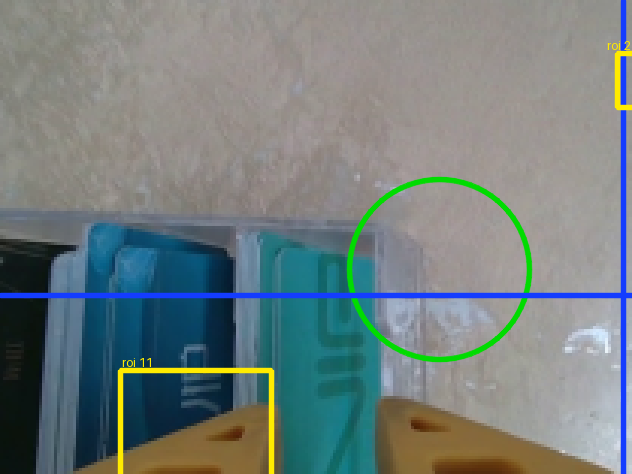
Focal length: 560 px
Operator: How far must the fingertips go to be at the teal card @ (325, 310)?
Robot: 1.9in.
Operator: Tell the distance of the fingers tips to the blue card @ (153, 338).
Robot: 1.8in.
